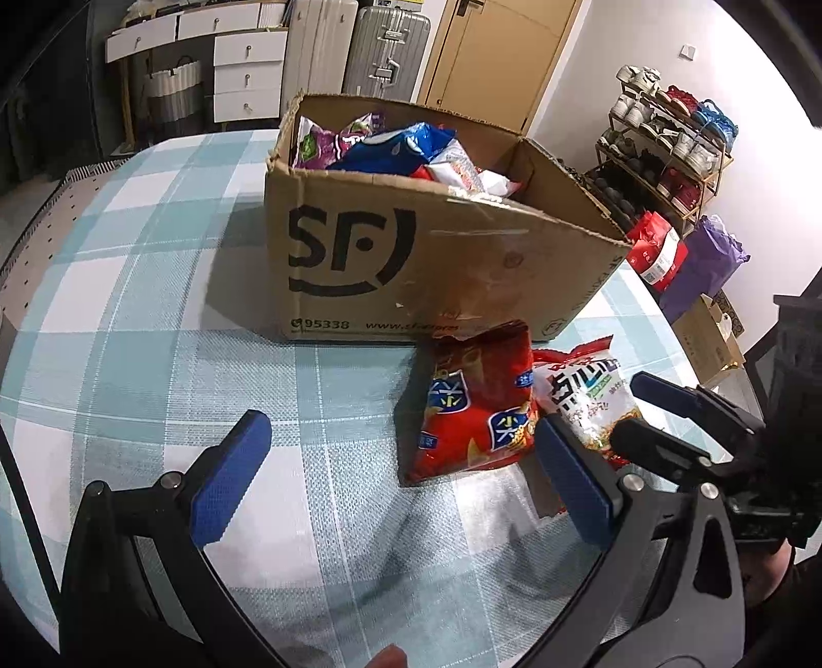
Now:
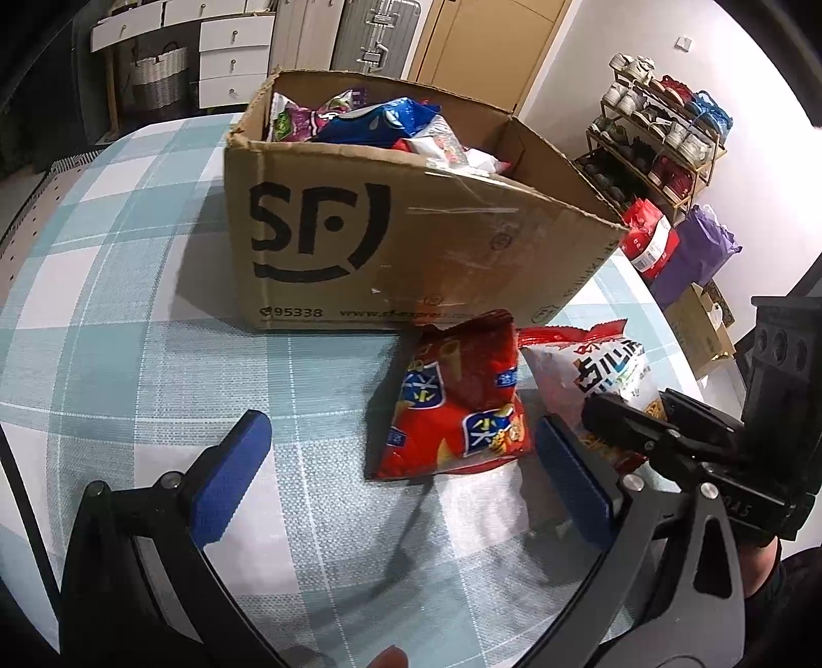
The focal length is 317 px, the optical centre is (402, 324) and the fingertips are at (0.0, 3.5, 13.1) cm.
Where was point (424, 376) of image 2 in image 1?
[449, 384]
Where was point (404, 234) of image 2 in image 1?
[426, 254]
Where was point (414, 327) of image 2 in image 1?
[432, 339]
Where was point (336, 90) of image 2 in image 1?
[356, 113]
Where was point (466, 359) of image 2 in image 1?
[487, 366]
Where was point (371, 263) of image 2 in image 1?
[396, 279]
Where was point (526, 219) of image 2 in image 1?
[536, 239]
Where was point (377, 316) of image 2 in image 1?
[400, 329]
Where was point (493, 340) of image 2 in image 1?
[511, 347]
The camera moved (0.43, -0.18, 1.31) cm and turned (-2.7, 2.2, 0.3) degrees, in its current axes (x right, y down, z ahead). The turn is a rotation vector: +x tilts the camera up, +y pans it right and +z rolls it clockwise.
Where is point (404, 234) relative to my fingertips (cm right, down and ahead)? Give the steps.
In image 1: (426, 254)
Lens distortion: small
Corrected for the turn = (426, 254) rotated by (2.7, -2.2, -0.3) degrees = (414, 238)
Shift in x = 414 - 404 = 10 px
Pixels from centre = 414 - 402 = 12 px
Depth = (focal length * move right - pixels from centre * move ahead) / shift = (317 * 0.43 - 12 * 1.31) / 10 = (136.31 - 15.72) / 10 = 120.59 / 10 = 12.1 cm
Right of the camera = (x - centre x) * depth / focal length = (404 - 402) * 12.1 / 317 = 0.1 cm
Down from the camera = (y - centre y) * depth / focal length = (234 - 324) * 12.1 / 317 = -3.4 cm
From the fingertips = (right, down, depth) - fingertips = (0.1, -3.4, 12.1) - (0.0, 3.5, 13.1) = (0.1, -6.9, -1.0) cm
Between the fingers? no
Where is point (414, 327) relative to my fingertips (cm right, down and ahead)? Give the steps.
In image 1: (432, 339)
Lens distortion: small
Corrected for the turn = (432, 339) rotated by (2.7, -2.2, -0.3) degrees = (420, 324)
Shift in x = 420 - 414 = 6 px, too small to triangulate
Depth ~ 17.6 cm
Right of the camera = (x - centre x) * depth / focal length = (414 - 402) * 17.6 / 317 = 0.7 cm
Down from the camera = (y - centre y) * depth / focal length = (327 - 324) * 17.6 / 317 = 0.2 cm
From the fingertips = (right, down, depth) - fingertips = (0.7, 0.2, 17.6) - (0.0, 3.5, 13.1) = (0.7, -3.3, 4.5) cm
Between the fingers? no
